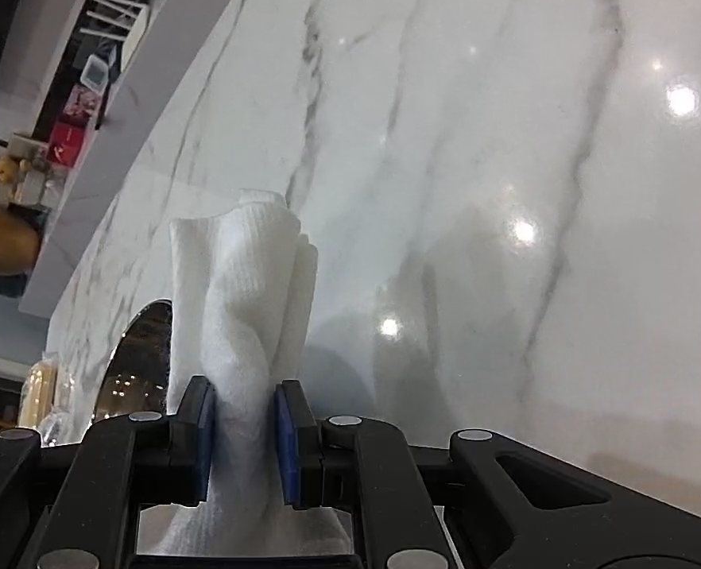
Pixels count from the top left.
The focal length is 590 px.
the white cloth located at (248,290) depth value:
13.4 centimetres
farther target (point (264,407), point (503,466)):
point (264,407)
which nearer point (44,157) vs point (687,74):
point (687,74)
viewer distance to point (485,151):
19.5 centimetres
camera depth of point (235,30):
45.4 centimetres
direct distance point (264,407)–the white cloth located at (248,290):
2.7 centimetres
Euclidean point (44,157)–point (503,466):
227.0 centimetres
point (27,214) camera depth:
223.9 centimetres
